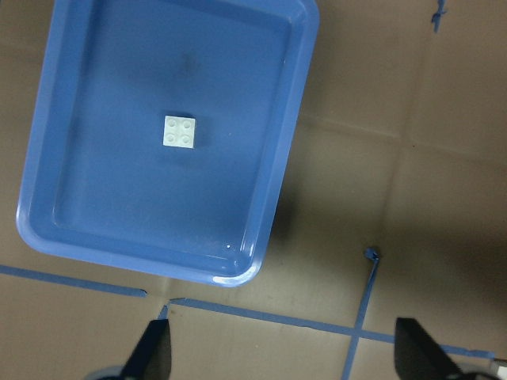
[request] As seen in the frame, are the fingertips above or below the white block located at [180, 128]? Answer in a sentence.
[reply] The fingertips appear below the white block located at [180, 128] in the frame.
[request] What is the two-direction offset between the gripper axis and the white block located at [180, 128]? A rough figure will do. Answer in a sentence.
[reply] It's 10 centimeters to the left and 10 centimeters up in the gripper's frame.
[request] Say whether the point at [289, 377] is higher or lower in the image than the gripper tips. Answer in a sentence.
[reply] In the image, the point at [289, 377] appears lower than the gripper tips.
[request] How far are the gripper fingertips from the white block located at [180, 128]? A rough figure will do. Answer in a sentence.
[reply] The white block located at [180, 128] is located 28 centimeters from the end effector's fingertips.
